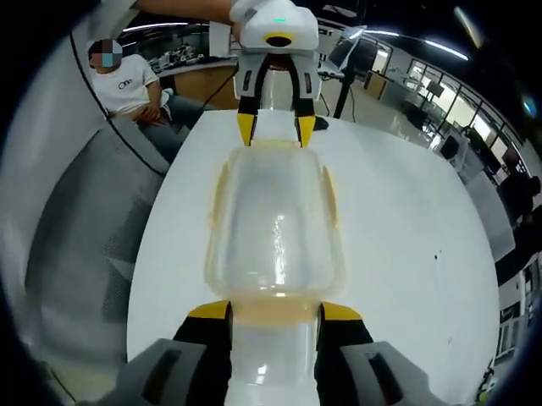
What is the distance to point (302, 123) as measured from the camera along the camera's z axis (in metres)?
0.188

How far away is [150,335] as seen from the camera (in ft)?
0.549

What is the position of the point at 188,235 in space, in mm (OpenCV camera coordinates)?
(-132, 31, 260)

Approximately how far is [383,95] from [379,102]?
0.286m

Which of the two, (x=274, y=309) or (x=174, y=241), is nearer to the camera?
(x=274, y=309)

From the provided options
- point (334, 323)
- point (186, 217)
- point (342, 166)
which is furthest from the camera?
point (342, 166)

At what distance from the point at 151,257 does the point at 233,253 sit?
16.9 centimetres

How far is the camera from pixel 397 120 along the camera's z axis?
2.731m

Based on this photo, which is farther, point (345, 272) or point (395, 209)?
point (395, 209)

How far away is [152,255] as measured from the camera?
0.767 ft

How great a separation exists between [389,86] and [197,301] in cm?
528.7

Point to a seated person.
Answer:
(127, 85)

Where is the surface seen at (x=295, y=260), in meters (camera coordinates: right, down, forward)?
(0.023, 0.043, 0.169)

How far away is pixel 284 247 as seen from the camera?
0.575ft

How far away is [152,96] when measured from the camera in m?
0.717

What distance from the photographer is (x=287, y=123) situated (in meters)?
0.462

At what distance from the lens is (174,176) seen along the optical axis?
12.80 inches

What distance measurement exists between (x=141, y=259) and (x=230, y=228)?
0.183 m
